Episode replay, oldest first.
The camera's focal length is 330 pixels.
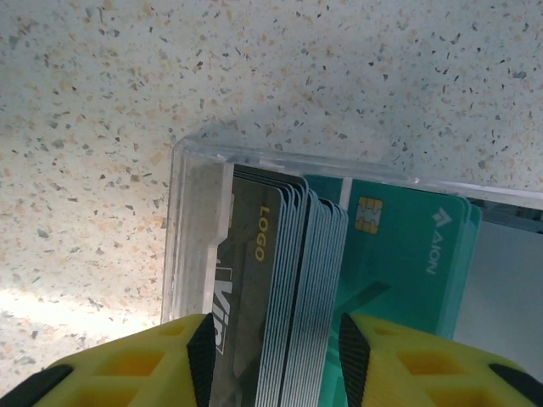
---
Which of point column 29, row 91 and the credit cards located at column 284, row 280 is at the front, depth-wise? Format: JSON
{"result": "credit cards located at column 284, row 280"}
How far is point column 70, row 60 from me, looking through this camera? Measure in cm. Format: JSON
{"result_cm": 11.7}
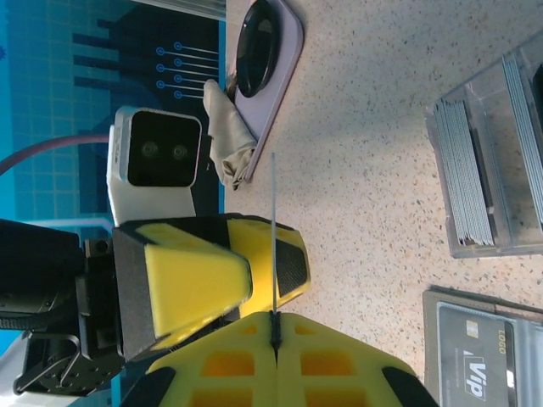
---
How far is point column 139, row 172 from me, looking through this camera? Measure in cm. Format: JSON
{"result_cm": 17.8}
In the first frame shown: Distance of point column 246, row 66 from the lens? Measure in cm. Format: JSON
{"result_cm": 13.0}
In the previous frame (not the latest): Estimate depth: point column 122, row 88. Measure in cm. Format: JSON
{"result_cm": 12.3}
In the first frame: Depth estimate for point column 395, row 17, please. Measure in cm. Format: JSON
{"result_cm": 13.8}
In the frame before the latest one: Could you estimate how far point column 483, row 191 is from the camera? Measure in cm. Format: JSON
{"result_cm": 16.3}
